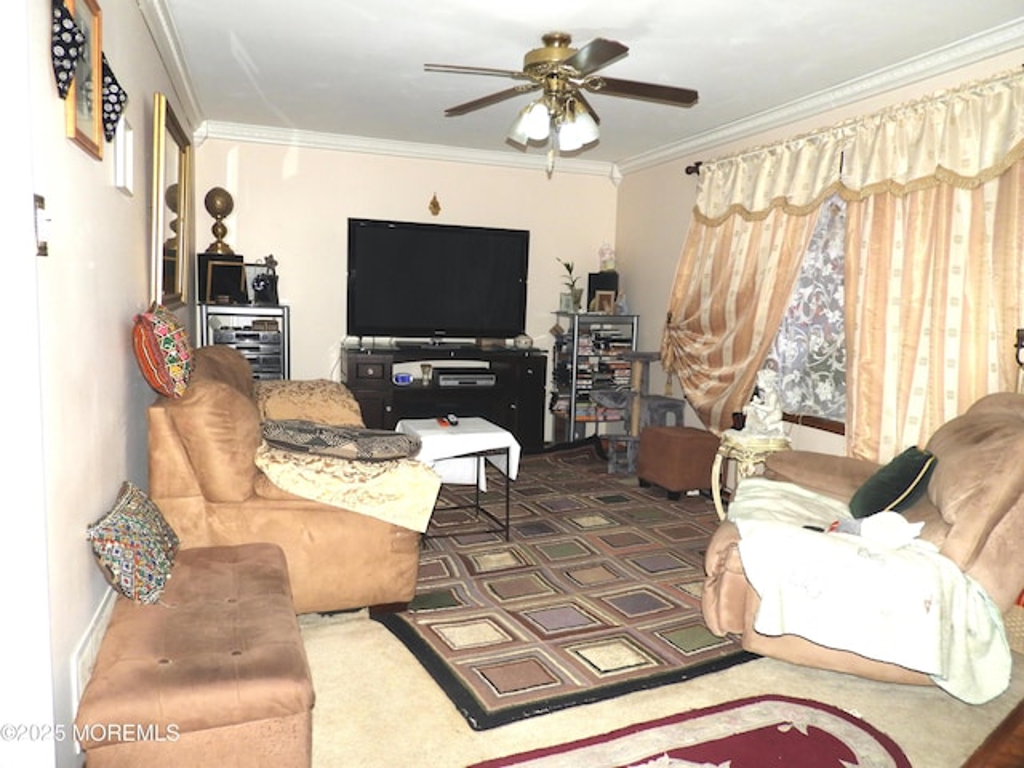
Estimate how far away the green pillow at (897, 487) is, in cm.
278.1
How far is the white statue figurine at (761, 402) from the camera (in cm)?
398.4
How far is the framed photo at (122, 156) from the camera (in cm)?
248.3
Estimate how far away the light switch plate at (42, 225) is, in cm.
157.6
